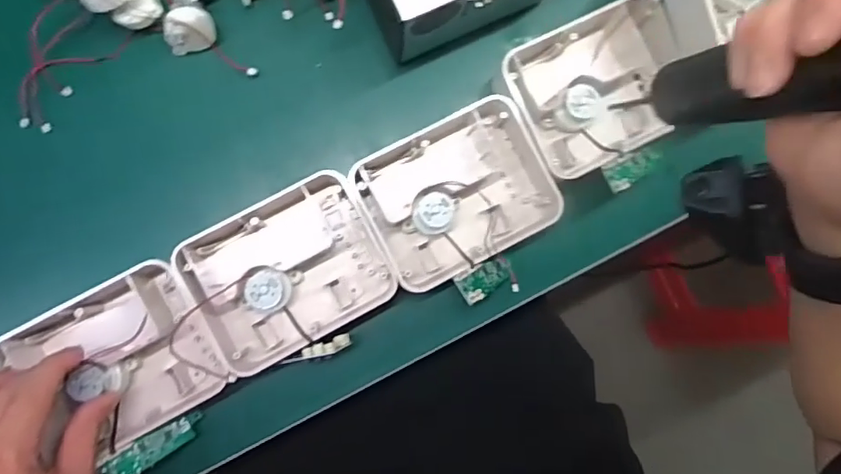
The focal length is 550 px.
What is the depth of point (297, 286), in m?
0.369
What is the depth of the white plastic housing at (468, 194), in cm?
39.6
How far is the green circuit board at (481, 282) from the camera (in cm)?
38.9
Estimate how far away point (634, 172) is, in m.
0.395
